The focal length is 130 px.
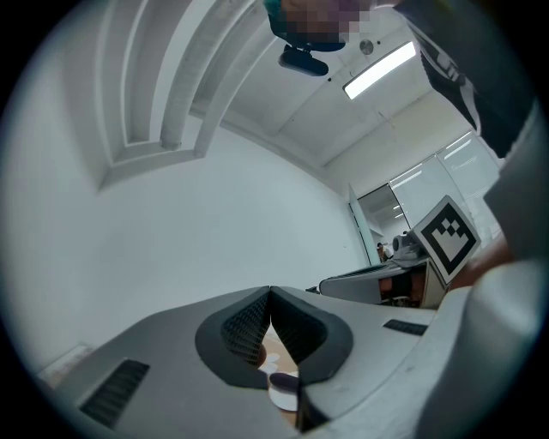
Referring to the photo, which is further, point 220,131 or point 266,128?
point 266,128

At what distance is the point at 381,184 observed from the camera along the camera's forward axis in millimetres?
2295

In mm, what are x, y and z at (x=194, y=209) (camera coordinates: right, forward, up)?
(-454, 661, 54)

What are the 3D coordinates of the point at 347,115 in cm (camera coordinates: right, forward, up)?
(149.2, 200.4, 212.6)

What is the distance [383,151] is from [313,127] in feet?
5.510

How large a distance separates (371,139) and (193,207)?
12.212 feet

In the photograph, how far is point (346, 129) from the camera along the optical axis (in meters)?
2.304

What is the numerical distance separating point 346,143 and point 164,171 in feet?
11.582

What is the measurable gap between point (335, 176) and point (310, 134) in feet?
4.130

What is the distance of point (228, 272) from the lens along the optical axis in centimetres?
63.9

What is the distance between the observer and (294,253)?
102.0 centimetres

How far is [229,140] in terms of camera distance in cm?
113.5

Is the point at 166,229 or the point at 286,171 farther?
the point at 286,171

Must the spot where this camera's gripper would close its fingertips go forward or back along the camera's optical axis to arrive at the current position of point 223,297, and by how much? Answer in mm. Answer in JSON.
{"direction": "back", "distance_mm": 29}

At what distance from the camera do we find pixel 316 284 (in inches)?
40.33

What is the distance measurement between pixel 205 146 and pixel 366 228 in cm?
260.1

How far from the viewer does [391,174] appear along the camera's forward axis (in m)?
2.110

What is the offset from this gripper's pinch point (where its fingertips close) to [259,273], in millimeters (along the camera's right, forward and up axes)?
(-100, 640, -281)

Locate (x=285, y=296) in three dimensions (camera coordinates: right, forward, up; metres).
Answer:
(0.008, 0.086, -0.056)

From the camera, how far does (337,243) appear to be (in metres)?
1.608

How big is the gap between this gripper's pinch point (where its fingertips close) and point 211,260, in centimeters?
62.2

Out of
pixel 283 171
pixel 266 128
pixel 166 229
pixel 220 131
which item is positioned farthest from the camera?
pixel 266 128

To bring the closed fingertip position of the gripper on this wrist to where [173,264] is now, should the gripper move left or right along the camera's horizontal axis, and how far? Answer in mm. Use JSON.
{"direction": "left", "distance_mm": 472}

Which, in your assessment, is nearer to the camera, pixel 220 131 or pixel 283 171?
pixel 220 131

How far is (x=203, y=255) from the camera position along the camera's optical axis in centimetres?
59.8

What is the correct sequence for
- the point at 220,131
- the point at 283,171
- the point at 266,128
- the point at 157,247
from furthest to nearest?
the point at 266,128
the point at 283,171
the point at 220,131
the point at 157,247

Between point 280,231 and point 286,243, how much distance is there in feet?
0.350
